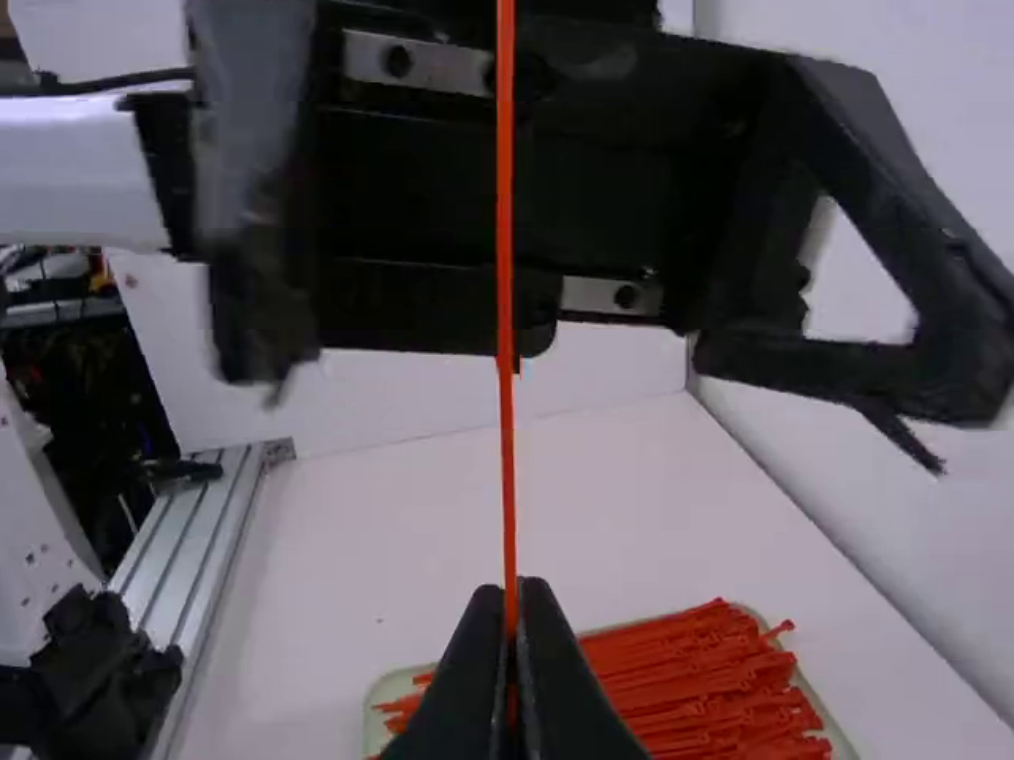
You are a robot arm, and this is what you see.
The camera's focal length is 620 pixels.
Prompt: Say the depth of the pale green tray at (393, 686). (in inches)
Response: about 22.1 inches

